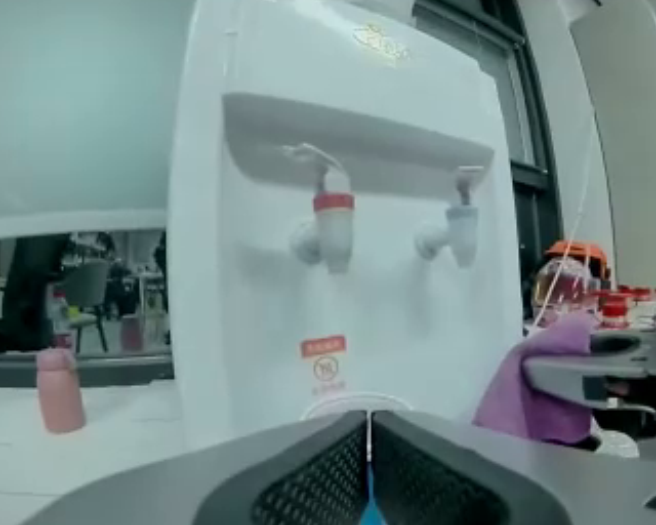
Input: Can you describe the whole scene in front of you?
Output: A white water dispenser stands in the middle, with a pink bottle on the white surface to its left. On the right, a purple cloth hangs over a grey object, with orange and red items behind it. Your dark gripper jaws show at the bottom, and a chair can be seen in the background on the left.
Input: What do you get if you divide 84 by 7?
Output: Dividing 84 by 7 gives 12.
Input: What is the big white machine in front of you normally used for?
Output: It is used for dispensing drinking water.
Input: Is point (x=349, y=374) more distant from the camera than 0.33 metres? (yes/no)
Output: No
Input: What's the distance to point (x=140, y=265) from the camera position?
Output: Approximately 0.882 metres
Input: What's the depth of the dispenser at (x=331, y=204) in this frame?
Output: Approximately 0.176 metres
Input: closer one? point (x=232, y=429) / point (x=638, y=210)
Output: Point (x=232, y=429)
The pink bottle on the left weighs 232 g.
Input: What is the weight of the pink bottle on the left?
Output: 232 g
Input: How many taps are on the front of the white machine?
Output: Two taps
